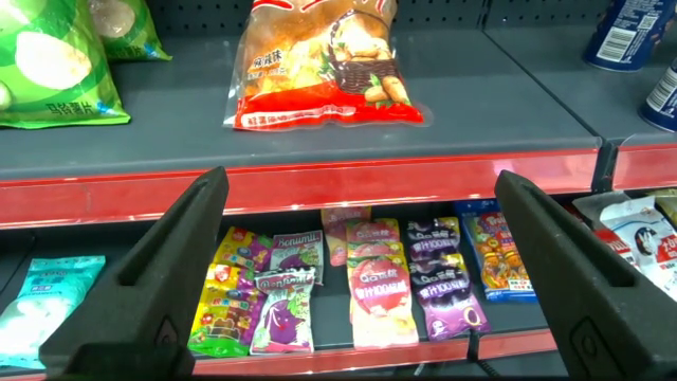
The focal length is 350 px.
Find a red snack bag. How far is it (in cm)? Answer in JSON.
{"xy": [315, 75], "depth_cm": 31.2}
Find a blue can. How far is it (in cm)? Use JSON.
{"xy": [630, 28], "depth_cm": 39.6}
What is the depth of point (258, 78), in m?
0.32
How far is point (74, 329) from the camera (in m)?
0.07
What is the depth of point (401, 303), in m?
0.64
